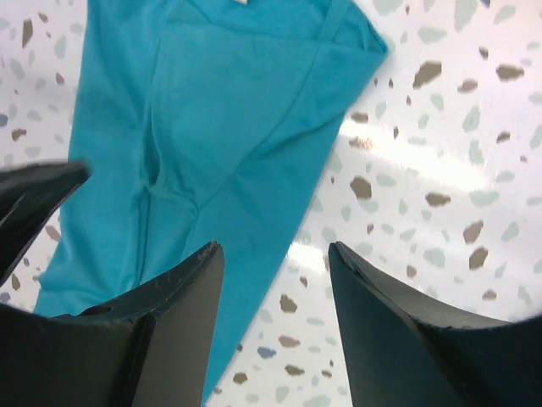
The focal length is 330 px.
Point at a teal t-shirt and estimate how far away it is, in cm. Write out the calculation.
Location: (212, 106)
Edge pixels: (77, 98), (304, 212)
Size in the image = √((304 − 77)² + (212 − 98)²) = 254 px
Real size ≈ 23.3 cm
Distance = focal length × real size ÷ size in the image = 330 × 23.3 ÷ 254 = 30.3 cm
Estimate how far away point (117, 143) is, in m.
0.305
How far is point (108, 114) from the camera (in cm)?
30.2
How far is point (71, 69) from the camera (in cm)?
31.1
